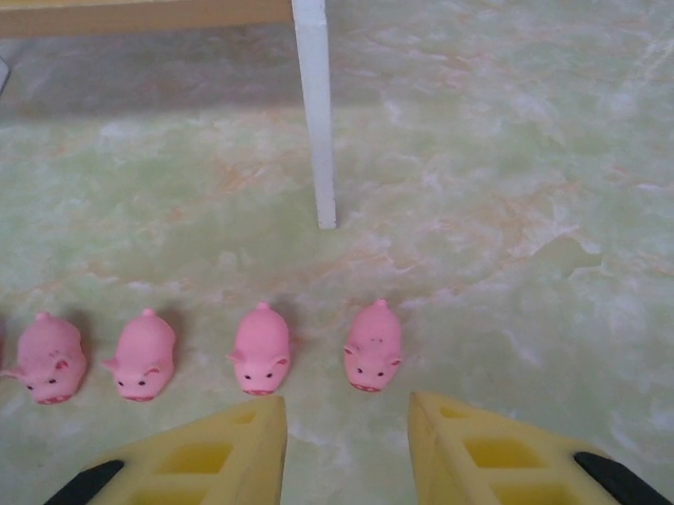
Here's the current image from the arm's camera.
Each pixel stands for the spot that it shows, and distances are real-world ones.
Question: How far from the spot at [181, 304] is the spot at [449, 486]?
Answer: 231 mm

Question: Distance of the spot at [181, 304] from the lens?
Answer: 261 mm

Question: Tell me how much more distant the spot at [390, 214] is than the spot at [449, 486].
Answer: 230 mm

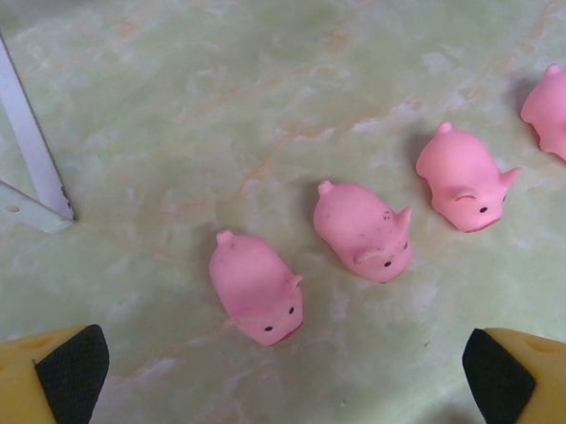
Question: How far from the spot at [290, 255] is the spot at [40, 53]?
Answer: 184 mm

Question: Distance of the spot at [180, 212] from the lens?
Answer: 181 mm

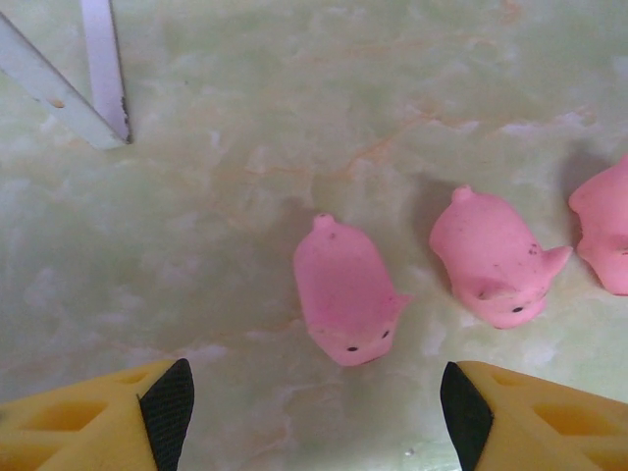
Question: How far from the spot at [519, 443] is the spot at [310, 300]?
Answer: 70 mm

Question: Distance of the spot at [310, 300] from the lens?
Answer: 121 mm

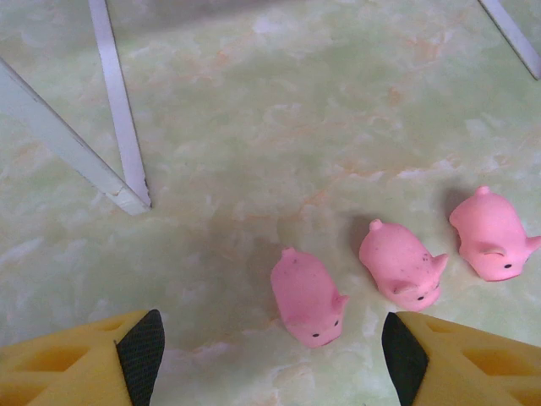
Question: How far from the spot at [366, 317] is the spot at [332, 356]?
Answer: 27 mm

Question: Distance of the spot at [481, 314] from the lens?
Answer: 177 mm

